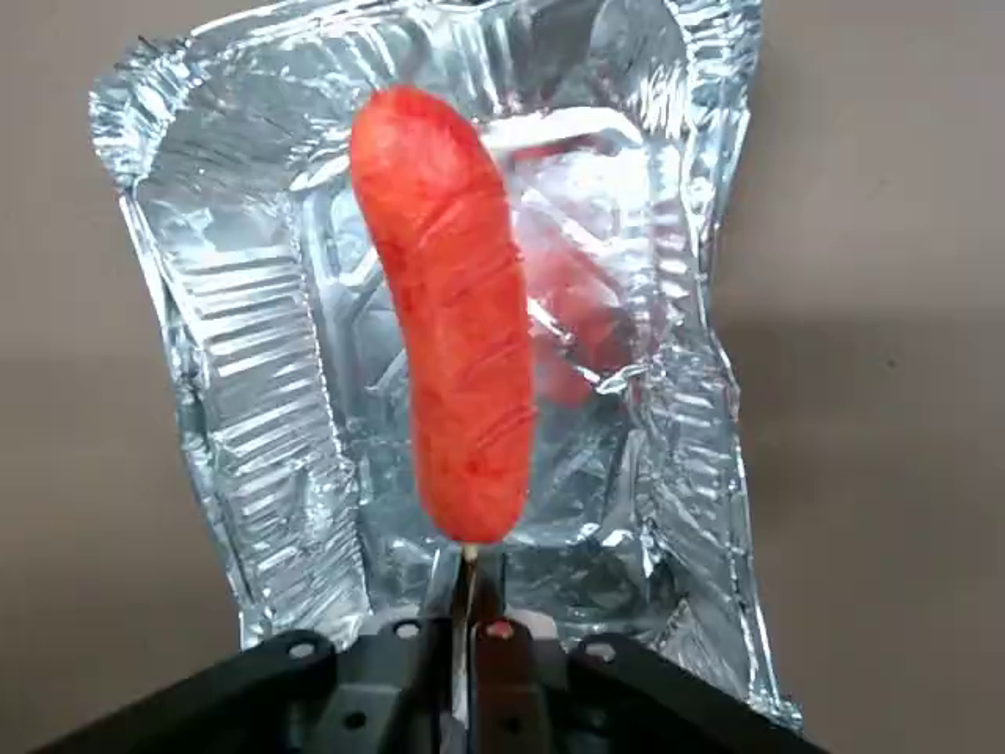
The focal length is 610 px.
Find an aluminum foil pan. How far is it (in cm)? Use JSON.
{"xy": [252, 330], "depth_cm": 17.5}
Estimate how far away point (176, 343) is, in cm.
15.8
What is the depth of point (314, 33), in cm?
13.9
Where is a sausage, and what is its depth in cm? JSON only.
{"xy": [449, 314], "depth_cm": 10.9}
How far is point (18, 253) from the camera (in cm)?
21.9
